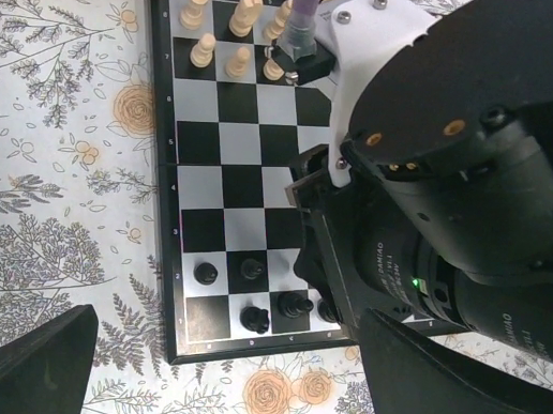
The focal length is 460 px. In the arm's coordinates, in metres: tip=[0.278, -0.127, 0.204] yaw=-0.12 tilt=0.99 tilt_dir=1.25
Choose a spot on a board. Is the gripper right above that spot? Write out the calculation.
Board: pixel (238, 124)
Going straight down, the gripper lands at: (154, 307)
Gap right in the image ≈ 0.057 m
Gap up in the image ≈ 0.137 m
Image right, in the arm's axes = (cos(yaw), sin(yaw)) = (cos(-0.12), sin(-0.12)) = (0.993, -0.120)
Image up, in the arm's axes = (-sin(yaw), cos(yaw)) = (0.120, 0.993)
Move = gap right × image right + gap up × image up = 0.057 × (0.993, -0.120) + 0.137 × (0.120, 0.993) = (0.073, 0.129) m
Goal = tip + move = (0.278, -0.127) + (0.073, 0.129) = (0.351, 0.002) m
Length of the move = √(0.073² + 0.129²) = 0.148 m
Lined up (within 0.02 m)? 0.148 ≥ 0.02, so no
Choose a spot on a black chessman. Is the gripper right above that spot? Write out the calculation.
Black chessman: pixel (295, 306)
Going straight down, the gripper lands at: (154, 307)
Gap right in the image ≈ 0.100 m
Gap up in the image ≈ 0.001 m
Image right, in the arm's axes = (cos(yaw), sin(yaw)) = (cos(-0.12), sin(-0.12)) = (0.993, -0.120)
Image up, in the arm's axes = (-sin(yaw), cos(yaw)) = (0.120, 0.993)
Move = gap right × image right + gap up × image up = 0.100 × (0.993, -0.120) + 0.001 × (0.120, 0.993) = (0.099, -0.011) m
Goal = tip + move = (0.278, -0.127) + (0.099, -0.011) = (0.377, -0.138) m
Length of the move = √(0.099² + (-0.011)²) = 0.100 m
Lined up (within 0.02 m)? 0.100 ≥ 0.02, so no
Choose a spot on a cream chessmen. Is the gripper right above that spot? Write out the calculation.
Cream chessmen: pixel (188, 23)
Going straight down, the gripper lands at: (154, 307)
Gap right in the image ≈ 0.017 m
Gap up in the image ≈ 0.207 m
Image right, in the arm's axes = (cos(yaw), sin(yaw)) = (cos(-0.12), sin(-0.12)) = (0.993, -0.120)
Image up, in the arm's axes = (-sin(yaw), cos(yaw)) = (0.120, 0.993)
Move = gap right × image right + gap up × image up = 0.017 × (0.993, -0.120) + 0.207 × (0.120, 0.993) = (0.042, 0.204) m
Goal = tip + move = (0.278, -0.127) + (0.042, 0.204) = (0.320, 0.077) m
Length of the move = √(0.042² + 0.204²) = 0.208 m
Lined up (within 0.02 m)? 0.208 ≥ 0.02, so no
